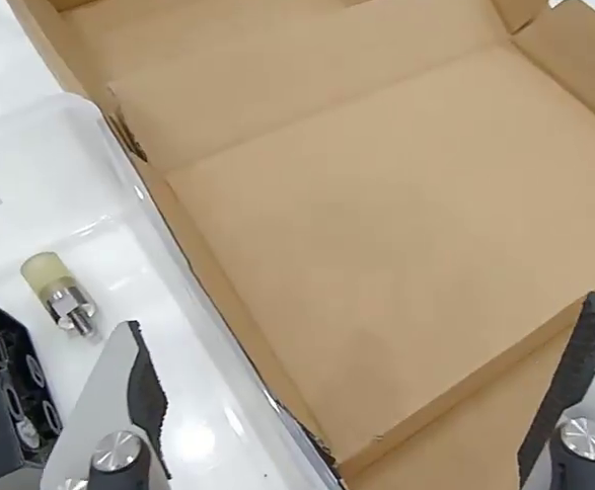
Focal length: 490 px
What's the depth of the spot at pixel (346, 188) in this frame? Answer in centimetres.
31.7 centimetres
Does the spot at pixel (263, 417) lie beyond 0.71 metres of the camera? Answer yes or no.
no
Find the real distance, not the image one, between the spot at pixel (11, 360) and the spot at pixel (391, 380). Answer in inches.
8.1 inches
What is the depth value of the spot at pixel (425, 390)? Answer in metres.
0.239 metres
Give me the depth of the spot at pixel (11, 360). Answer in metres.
0.283 metres
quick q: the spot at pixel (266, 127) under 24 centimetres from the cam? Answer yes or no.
no
